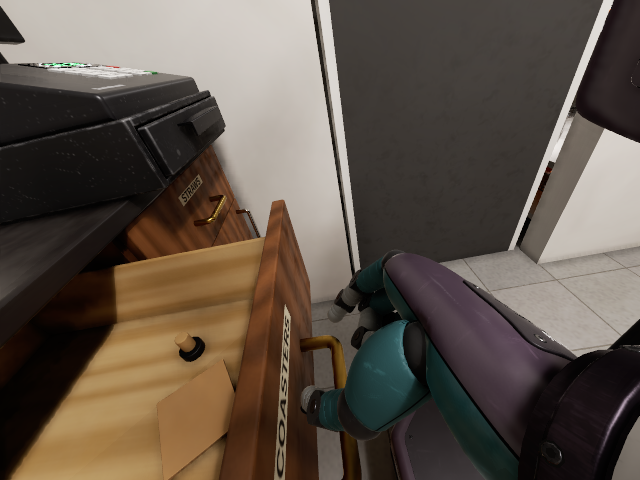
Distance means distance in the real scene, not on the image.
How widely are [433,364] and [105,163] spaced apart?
443 millimetres

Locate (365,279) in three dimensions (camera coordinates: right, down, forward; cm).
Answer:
(3.0, 2.6, 16.1)

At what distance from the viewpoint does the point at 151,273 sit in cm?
37.4

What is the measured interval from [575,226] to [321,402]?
1453 mm

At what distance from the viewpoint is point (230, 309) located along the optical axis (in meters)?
0.417

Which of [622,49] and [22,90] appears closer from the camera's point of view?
[622,49]

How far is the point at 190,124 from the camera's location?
442 millimetres

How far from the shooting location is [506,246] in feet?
4.140

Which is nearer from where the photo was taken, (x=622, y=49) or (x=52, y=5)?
(x=622, y=49)

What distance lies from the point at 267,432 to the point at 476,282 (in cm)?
129.3

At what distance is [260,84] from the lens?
0.664m

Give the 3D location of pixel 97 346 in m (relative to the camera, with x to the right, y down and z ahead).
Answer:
(-0.377, 0.180, 0.408)

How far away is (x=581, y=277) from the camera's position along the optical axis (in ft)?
3.551

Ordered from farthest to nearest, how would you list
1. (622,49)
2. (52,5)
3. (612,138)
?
1. (612,138)
2. (52,5)
3. (622,49)

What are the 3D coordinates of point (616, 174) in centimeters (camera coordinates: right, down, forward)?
(111.9, -24.7, 90.9)

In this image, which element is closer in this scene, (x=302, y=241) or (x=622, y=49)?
(x=622, y=49)

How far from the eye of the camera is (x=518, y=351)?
0.065 m

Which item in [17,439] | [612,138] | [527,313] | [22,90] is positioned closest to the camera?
[22,90]

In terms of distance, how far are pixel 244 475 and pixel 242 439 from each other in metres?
0.015

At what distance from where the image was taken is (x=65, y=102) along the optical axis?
0.973 ft

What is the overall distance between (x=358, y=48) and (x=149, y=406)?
95.7cm

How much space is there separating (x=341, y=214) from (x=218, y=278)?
0.619 m

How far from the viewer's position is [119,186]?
0.352 m
